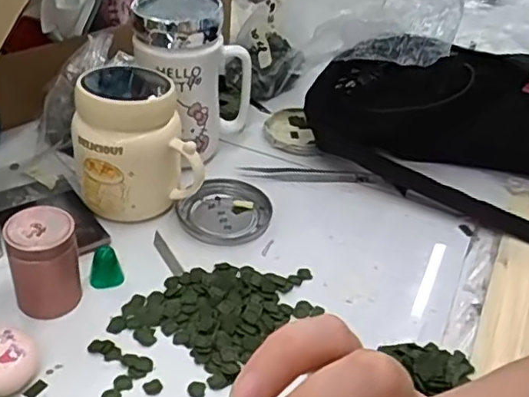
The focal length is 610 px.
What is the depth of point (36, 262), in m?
0.398
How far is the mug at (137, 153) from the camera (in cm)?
50.5
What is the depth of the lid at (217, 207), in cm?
52.2
